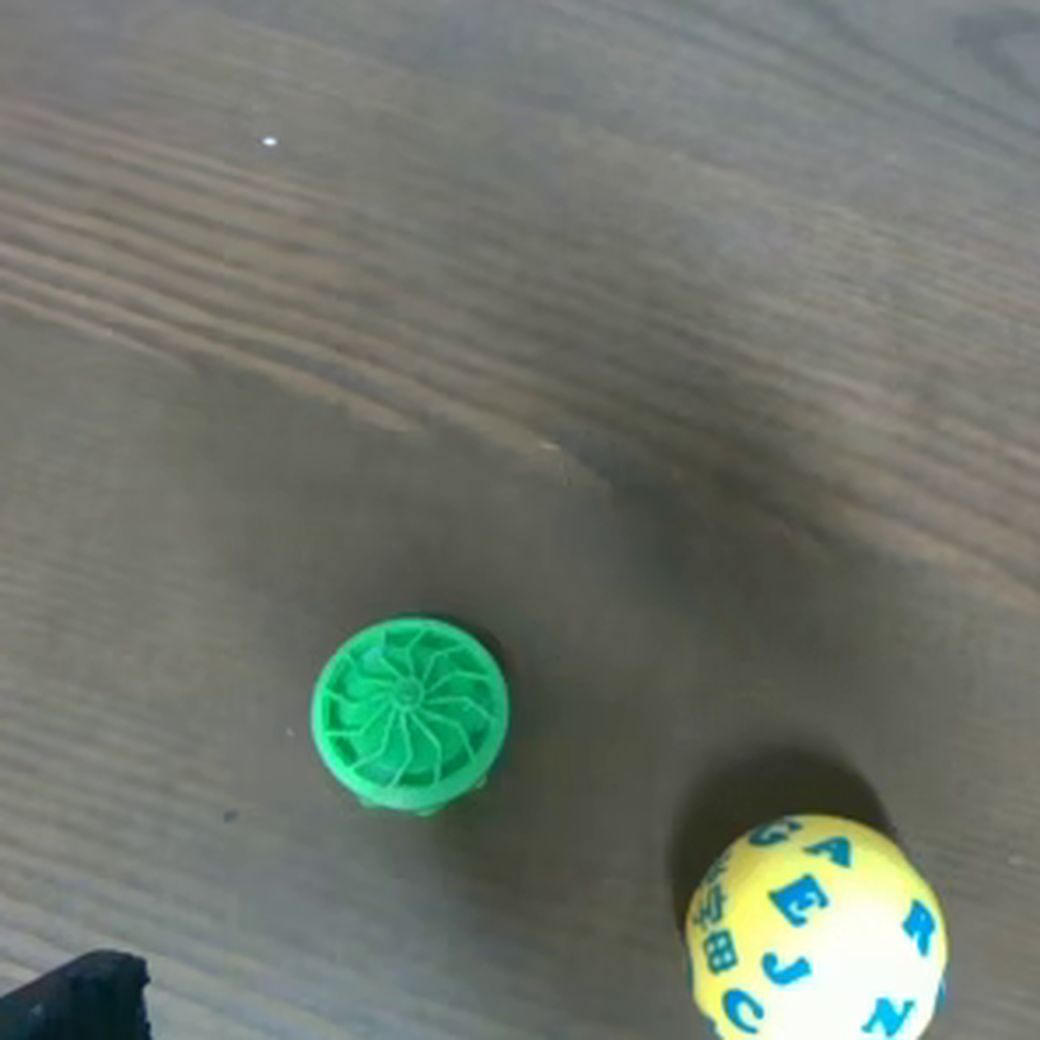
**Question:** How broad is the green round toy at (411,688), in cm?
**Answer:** approximately 5.1 cm

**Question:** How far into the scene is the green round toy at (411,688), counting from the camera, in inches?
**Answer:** approximately 12.0 in

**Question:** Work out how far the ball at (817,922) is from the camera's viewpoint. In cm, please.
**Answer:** approximately 26.4 cm

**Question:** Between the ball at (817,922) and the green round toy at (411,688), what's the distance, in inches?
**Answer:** approximately 4.9 in

